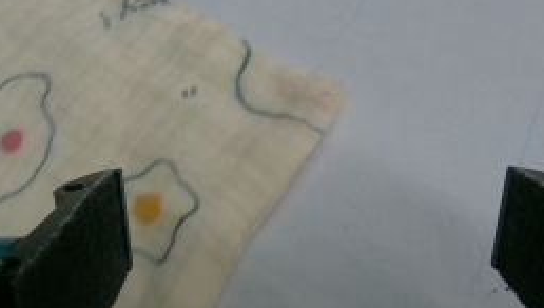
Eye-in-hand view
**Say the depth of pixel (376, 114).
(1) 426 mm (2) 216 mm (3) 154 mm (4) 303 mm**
(3) 154 mm

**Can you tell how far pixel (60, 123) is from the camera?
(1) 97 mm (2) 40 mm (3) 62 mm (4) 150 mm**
(4) 150 mm

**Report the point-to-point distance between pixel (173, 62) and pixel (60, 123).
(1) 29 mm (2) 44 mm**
(2) 44 mm

